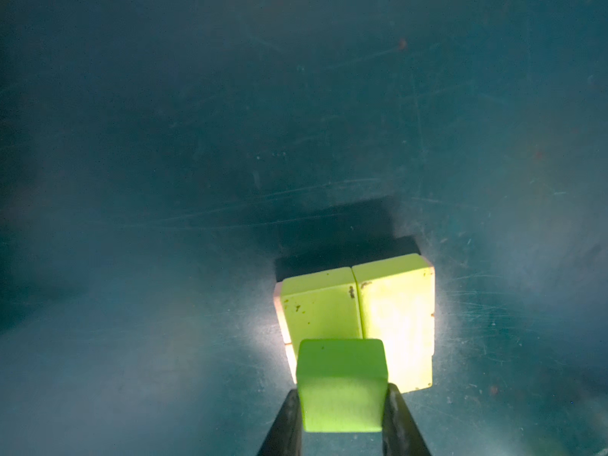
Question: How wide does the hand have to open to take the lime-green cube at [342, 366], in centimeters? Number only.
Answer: 3.0

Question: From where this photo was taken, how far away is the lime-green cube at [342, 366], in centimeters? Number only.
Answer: 8.8

